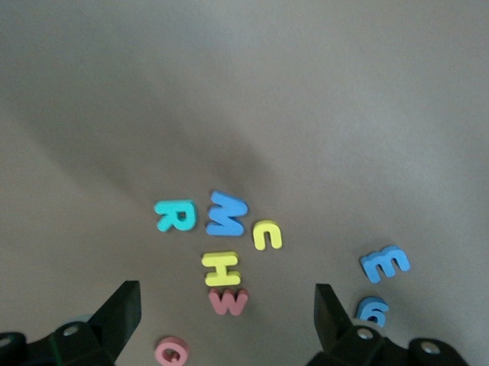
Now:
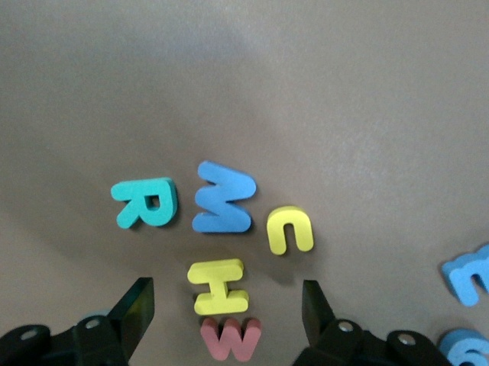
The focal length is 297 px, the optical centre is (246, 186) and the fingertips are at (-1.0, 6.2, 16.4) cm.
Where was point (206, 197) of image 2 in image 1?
[215, 214]
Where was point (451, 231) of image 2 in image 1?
[366, 238]
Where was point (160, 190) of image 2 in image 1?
[186, 208]
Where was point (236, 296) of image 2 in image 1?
[232, 275]
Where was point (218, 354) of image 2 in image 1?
[220, 311]
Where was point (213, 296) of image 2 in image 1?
[218, 275]
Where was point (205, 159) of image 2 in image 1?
[215, 189]
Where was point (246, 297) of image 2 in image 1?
[239, 276]
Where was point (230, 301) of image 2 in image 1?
[228, 277]
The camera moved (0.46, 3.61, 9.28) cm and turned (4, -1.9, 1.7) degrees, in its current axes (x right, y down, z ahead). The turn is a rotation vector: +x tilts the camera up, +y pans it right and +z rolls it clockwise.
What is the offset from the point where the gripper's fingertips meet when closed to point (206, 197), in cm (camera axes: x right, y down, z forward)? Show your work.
In image 1: (215, 214)
Lens distortion: small
Corrected for the turn = (215, 214) rotated by (-4, 1.9, -1.7) degrees = (226, 236)
Shift in y = 236 - 197 = 39 px
Pixels from centre = 236 - 186 = 50 px
Depth = (focal length * move down - pixels from centre * move ahead) / shift = (297 * 3.61 - 50 * 9.28) / 39 = (1072.17 - 464) / 39 = 608.17 / 39 = 15.6 cm
Right of the camera = (x - centre x) * depth / focal length = (206 - 246) * 15.6 / 297 = -2.1 cm
Down from the camera = (y - centre y) * depth / focal length = (197 - 186) * 15.6 / 297 = 0.6 cm
From the fingertips = (right, down, depth) - fingertips = (-2.1, 0.6, 15.6) - (-1.0, 6.2, 16.4) = (-1.1, -5.6, -0.8) cm
Between the fingers? no
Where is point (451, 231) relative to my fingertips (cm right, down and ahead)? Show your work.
In image 1: (366, 238)
Lens distortion: small
Corrected for the turn = (366, 238) rotated by (-4, 1.9, -1.7) degrees = (381, 257)
Shift in x = 381 - 451 = -70 px
Pixels from centre = 381 - 246 = 135 px
Depth = (focal length * move right - pixels from centre * move ahead) / shift = (297 * 0.46 - 135 * 9.28) / (-70) = (136.62 - 1252.8) / (-70) = -1116.18 / (-70) = 15.9 cm
Right of the camera ~ 11.1 cm
Down from the camera ~ 2.5 cm
From the fingertips = (right, down, depth) - fingertips = (11.1, 2.5, 15.9) - (-1.0, 6.2, 16.4) = (12.1, -3.7, -0.5) cm
Between the fingers? no
